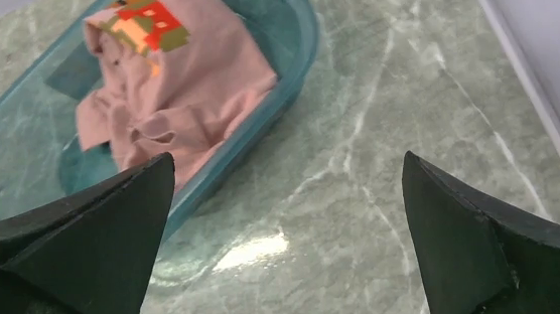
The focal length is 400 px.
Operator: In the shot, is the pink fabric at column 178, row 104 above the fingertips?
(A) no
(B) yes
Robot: B
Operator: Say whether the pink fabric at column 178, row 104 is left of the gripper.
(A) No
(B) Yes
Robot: B
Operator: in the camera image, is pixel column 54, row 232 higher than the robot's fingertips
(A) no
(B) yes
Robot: A
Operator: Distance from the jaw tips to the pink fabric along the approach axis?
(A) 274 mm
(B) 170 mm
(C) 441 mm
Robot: B
